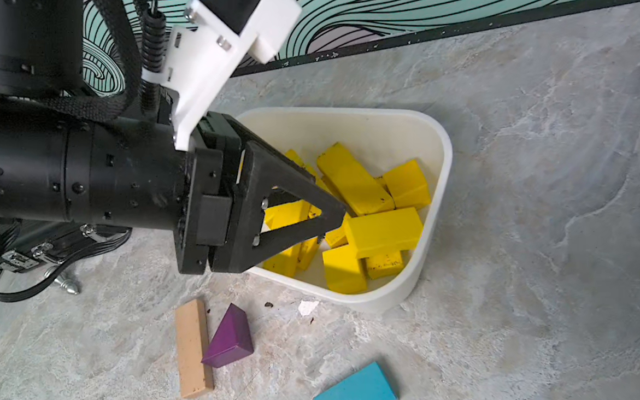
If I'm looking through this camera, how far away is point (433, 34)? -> 479 millimeters
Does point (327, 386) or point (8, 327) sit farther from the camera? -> point (8, 327)
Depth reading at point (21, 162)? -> 149 millimeters
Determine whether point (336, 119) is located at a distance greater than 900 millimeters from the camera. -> nope
